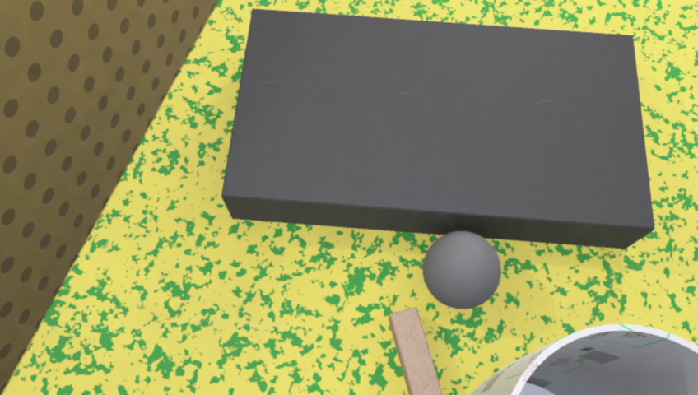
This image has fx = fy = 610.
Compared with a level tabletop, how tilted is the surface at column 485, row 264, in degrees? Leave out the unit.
25
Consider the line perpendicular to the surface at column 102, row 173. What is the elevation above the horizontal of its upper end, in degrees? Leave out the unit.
0
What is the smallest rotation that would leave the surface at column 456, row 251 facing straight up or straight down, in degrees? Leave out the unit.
22
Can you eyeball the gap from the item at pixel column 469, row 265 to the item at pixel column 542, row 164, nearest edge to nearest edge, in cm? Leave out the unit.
0.5
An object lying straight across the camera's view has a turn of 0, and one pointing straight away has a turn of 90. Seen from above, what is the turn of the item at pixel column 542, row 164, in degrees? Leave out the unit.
4
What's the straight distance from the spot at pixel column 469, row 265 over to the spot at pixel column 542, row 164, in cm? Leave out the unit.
7.6
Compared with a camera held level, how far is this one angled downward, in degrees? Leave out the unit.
69
